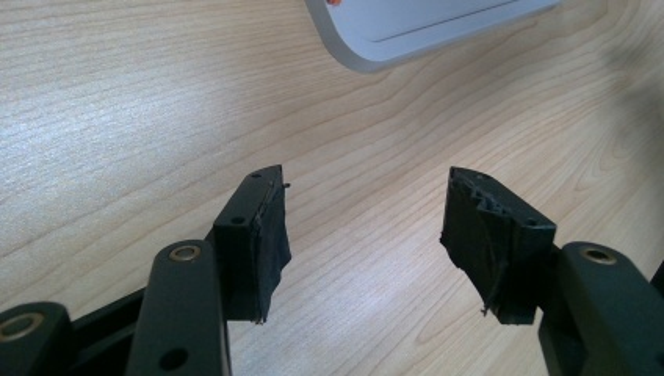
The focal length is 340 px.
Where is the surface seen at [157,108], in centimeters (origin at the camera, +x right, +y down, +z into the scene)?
(-6.2, -2.8, 12.0)

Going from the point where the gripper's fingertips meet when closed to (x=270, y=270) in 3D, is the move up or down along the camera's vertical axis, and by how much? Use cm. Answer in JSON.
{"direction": "down", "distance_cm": 1.9}

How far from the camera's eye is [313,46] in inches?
6.06

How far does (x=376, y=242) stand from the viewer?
0.163m

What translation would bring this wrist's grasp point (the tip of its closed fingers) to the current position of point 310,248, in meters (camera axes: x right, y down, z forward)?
(-0.019, 0.024, 0.035)

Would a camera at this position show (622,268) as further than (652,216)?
No

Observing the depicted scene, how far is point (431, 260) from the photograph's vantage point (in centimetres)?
18.0

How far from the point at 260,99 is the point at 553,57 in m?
0.241

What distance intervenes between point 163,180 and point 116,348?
70 mm

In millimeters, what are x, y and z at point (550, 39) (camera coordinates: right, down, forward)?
(167, -114, 258)

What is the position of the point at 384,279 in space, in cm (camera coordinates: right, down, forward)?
(2.5, 4.4, 16.4)

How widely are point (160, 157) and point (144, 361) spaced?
0.287ft

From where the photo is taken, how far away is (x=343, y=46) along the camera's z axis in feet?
0.497

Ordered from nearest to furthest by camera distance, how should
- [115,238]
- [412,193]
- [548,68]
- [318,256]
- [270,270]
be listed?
[270,270] → [115,238] → [318,256] → [412,193] → [548,68]

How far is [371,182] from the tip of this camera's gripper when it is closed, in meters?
0.054

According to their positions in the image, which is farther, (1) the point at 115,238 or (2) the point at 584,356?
(1) the point at 115,238

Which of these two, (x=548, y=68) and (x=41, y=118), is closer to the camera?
(x=41, y=118)

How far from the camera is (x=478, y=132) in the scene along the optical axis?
207 millimetres

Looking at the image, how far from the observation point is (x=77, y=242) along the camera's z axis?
10.6cm

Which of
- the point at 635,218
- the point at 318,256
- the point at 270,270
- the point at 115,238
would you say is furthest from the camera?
the point at 635,218

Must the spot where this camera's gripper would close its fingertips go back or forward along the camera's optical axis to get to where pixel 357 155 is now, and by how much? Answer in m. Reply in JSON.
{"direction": "forward", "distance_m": 0.050}

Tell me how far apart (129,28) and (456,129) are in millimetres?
165

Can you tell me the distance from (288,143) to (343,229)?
46 mm

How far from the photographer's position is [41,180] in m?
0.102

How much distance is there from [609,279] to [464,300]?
0.139 meters

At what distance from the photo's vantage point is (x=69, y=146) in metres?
0.106

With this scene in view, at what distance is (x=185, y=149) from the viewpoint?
0.405 ft
